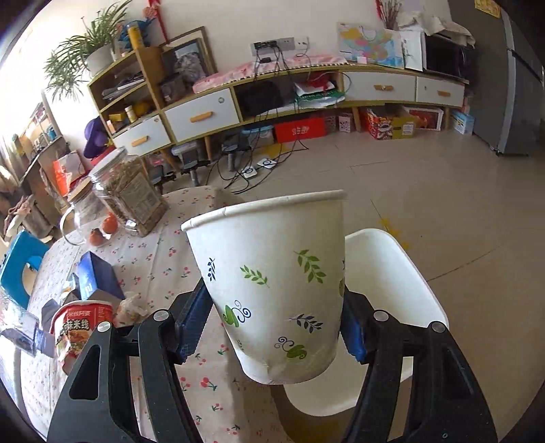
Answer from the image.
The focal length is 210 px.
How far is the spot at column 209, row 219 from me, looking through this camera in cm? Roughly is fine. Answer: 7
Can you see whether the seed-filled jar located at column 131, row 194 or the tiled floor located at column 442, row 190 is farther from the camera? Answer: tiled floor
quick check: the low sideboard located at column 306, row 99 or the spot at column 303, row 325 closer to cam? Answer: spot at column 303, row 325
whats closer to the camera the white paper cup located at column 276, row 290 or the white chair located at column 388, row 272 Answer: white paper cup
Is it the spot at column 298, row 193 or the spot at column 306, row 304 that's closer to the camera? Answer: spot at column 306, row 304
